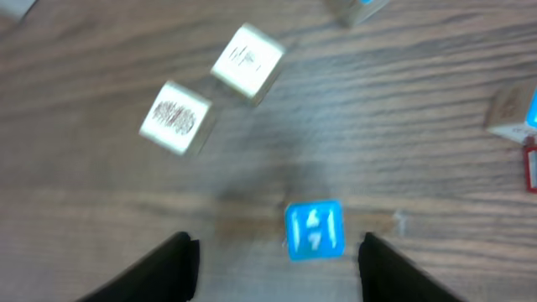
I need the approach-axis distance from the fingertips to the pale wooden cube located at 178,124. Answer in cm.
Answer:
It's 7.3 centimetres.
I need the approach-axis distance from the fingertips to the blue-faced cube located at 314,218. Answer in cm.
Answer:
It's 4.5 centimetres.
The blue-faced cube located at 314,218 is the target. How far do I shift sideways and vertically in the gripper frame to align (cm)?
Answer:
It's 2.5 centimetres to the right and 2.4 centimetres down.
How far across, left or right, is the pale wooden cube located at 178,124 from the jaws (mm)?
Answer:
Estimate: 50 millimetres to the left.
